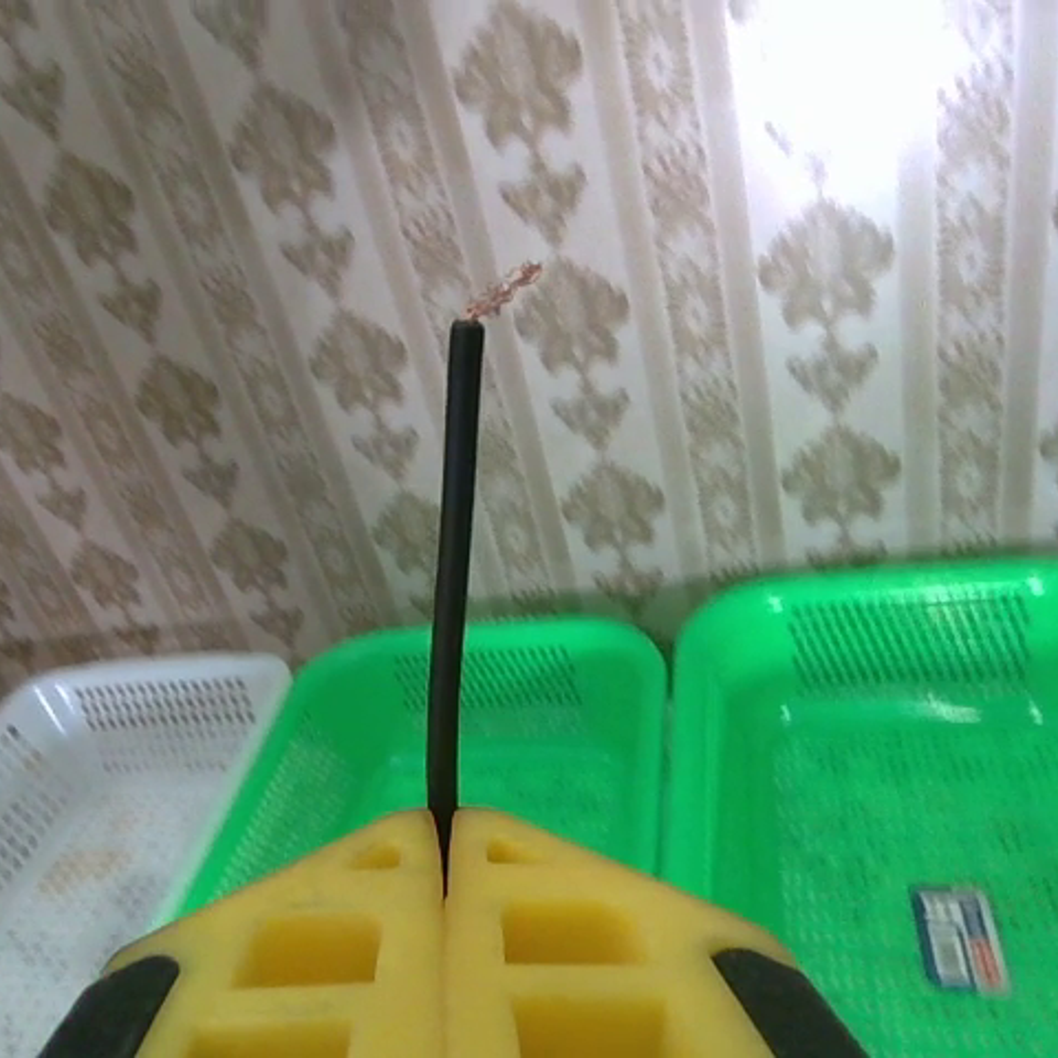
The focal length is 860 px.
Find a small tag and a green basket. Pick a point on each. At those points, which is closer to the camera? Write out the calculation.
Small tag: at (962, 948), depth ≈ 42.2 cm
Green basket: at (893, 732), depth ≈ 54.1 cm
Comparison: 42.2 < 54.1
Closer to the camera: small tag
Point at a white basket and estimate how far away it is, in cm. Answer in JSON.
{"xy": [56, 838], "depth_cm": 68.3}
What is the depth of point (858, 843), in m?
0.486
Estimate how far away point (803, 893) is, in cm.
47.1
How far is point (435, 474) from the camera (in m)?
0.596
